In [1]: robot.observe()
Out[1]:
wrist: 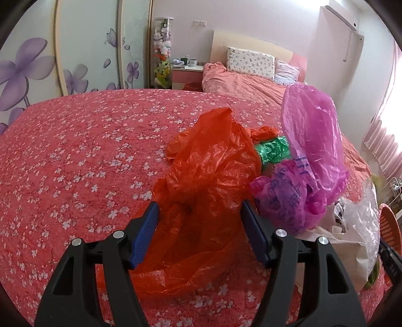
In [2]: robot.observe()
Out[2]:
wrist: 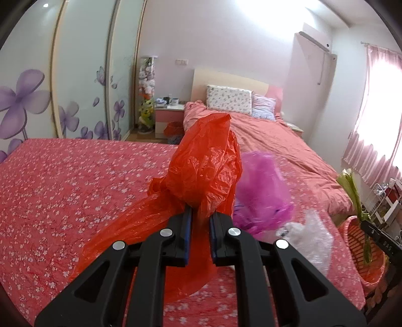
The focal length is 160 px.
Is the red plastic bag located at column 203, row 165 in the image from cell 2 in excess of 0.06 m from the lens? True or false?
True.

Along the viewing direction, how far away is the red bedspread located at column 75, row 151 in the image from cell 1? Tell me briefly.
Looks like 0.18 m.

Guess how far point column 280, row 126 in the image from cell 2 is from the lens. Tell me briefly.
Maybe 1.93 m.

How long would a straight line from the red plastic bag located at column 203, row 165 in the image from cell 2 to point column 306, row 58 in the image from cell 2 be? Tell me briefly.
Roughly 3.21 m.

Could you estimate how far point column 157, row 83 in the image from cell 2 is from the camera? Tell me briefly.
Depth: 2.05 m.

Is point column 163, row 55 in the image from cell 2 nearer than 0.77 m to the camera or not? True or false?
False.

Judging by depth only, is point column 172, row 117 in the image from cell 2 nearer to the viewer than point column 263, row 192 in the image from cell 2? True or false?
False.

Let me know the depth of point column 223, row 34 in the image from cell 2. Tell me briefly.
1.69 m.

